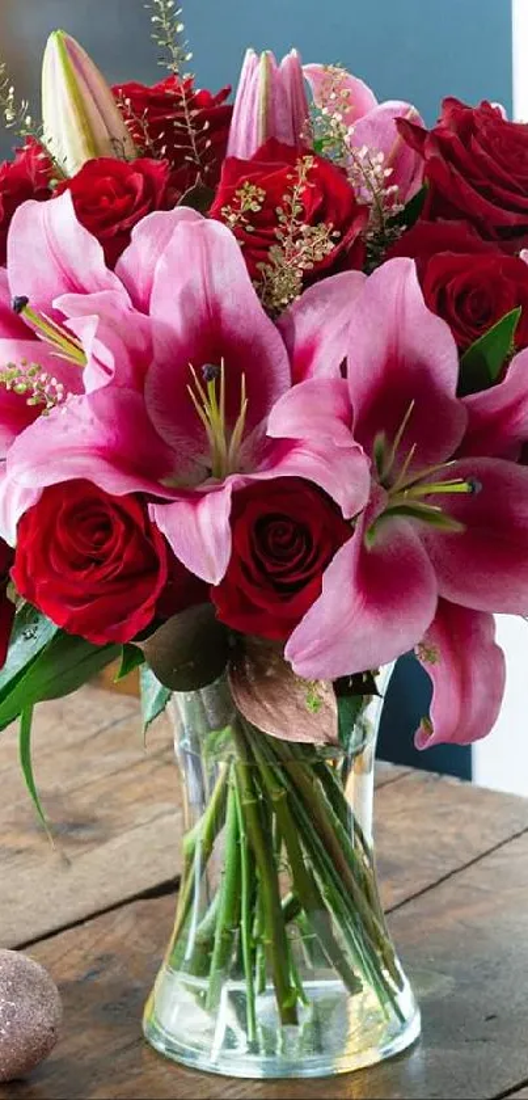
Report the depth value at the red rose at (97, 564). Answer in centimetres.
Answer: Looks like 106.1 centimetres.
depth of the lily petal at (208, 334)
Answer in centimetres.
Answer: 108.1 centimetres from the camera.
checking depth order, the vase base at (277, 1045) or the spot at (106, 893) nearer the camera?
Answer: The vase base at (277, 1045).
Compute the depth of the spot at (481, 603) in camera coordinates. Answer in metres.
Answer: It's about 1.087 metres away.
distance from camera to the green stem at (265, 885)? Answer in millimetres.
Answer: Roughly 1187 millimetres from the viewpoint.
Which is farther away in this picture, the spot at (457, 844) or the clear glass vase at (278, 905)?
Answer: That's the spot at (457, 844).
